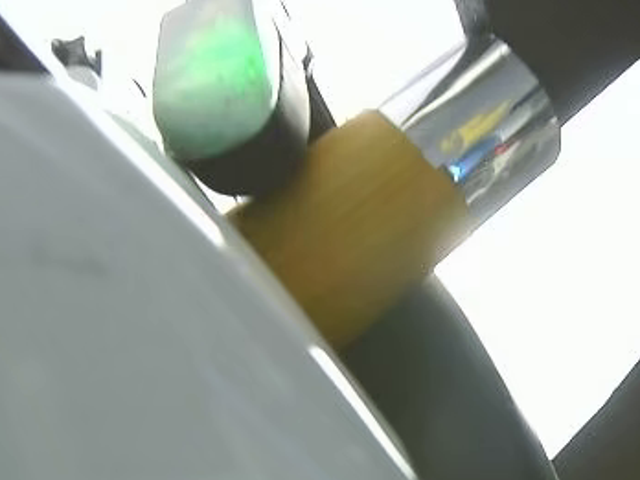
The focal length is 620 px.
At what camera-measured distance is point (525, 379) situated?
0.584 m

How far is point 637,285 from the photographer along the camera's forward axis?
61.5 cm

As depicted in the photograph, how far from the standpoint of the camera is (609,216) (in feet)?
1.824

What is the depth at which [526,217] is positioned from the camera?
0.511 m

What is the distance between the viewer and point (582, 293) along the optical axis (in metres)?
0.578

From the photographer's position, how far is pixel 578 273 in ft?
1.852

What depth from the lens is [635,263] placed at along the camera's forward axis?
23.66 inches

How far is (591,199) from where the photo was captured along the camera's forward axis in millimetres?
538
